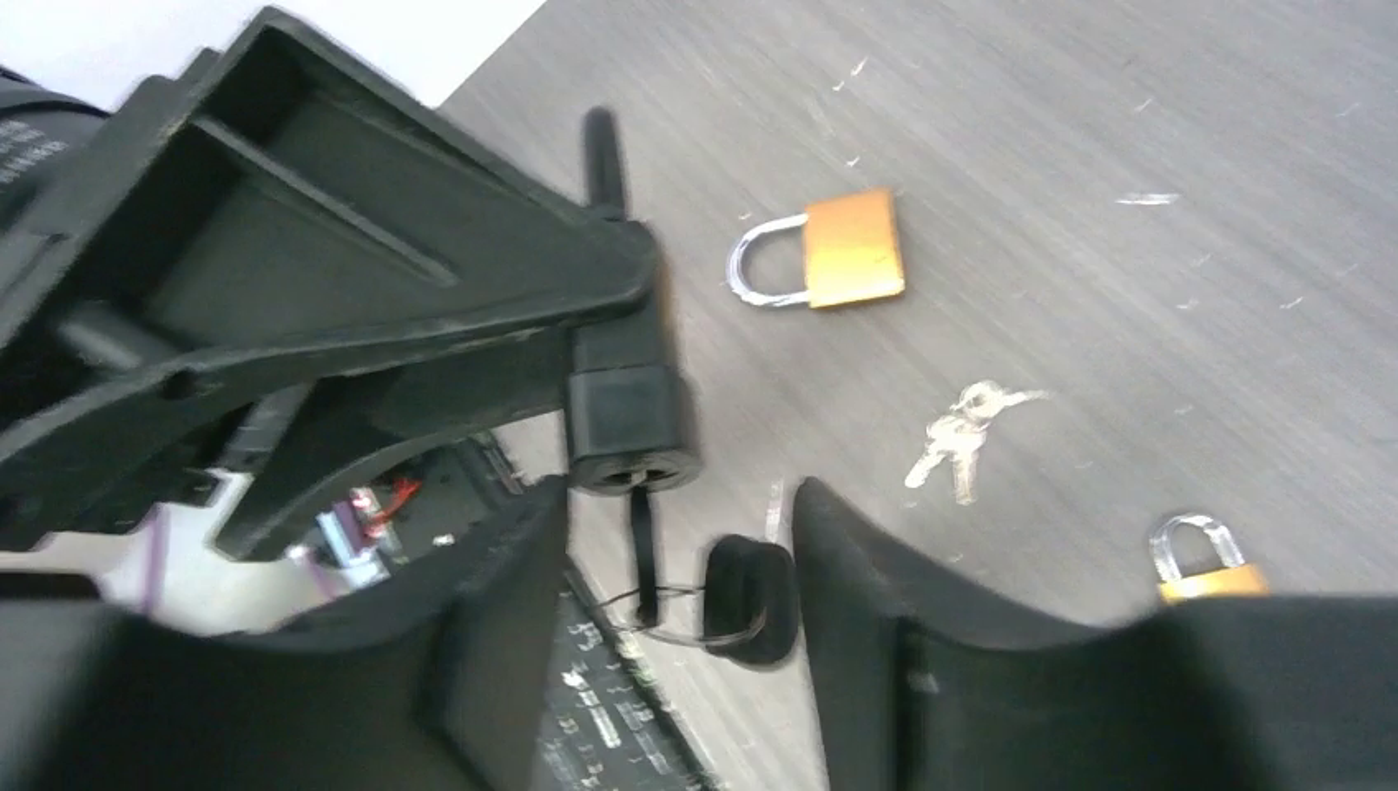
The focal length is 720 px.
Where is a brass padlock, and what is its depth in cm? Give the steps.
Pixel: (846, 223)
Endpoints: (727, 268), (898, 240)
Size in the image = √((898 - 727)² + (268 - 240)²) = 173 px
Real size ≈ 10.3 cm
Depth = focal length × real size / size in the image = 720 × 10.3 / 173 = 42.9 cm
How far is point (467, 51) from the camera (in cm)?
57.6
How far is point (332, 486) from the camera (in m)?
0.184
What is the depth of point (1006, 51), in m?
0.417
